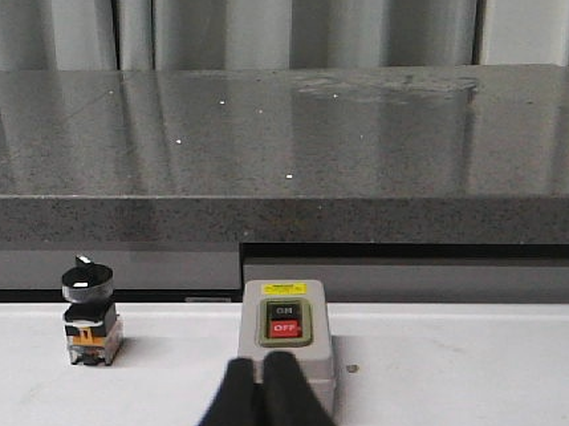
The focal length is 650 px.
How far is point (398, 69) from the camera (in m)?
1.05
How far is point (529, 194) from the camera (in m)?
0.49
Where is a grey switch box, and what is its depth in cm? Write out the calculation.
Location: (285, 317)
Endpoints: (239, 347), (330, 347)
Span in the image = 330 - 239 = 91 px
True span: about 5.5 cm
Distance from the camera = focal length * true span / span in the image = 650 * 5.5 / 91 = 39.3 cm
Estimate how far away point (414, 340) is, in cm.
48.3
